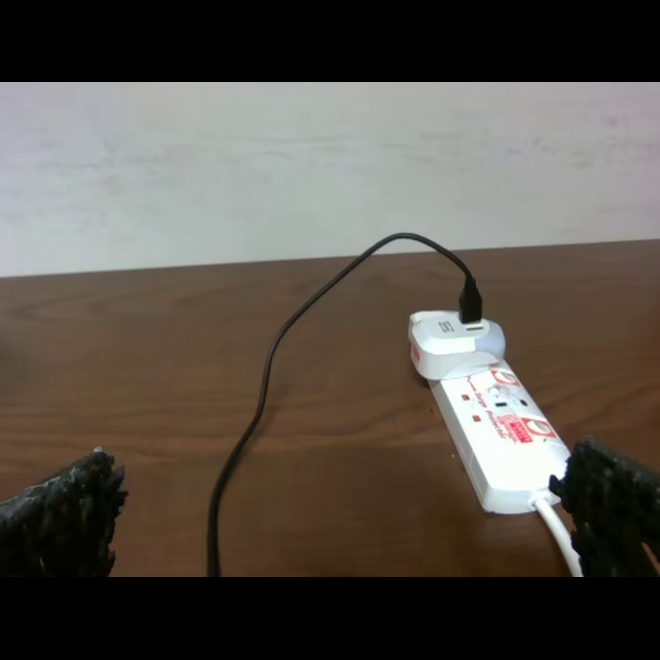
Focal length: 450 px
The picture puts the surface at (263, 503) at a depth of 28.8 cm.
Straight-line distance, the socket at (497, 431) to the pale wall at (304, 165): 40.6 cm.
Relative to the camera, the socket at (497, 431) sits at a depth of 29.8 cm.
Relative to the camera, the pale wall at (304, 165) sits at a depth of 56.0 cm.
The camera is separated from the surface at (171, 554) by 25.9 cm.
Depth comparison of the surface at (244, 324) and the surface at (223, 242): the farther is the surface at (223, 242).
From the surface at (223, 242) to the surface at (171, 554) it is 42.9 cm.
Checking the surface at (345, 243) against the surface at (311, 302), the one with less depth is the surface at (311, 302).
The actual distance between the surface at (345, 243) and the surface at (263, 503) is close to 40.9 cm.
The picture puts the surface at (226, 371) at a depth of 40.9 cm.
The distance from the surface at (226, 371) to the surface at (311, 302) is 12.6 cm.
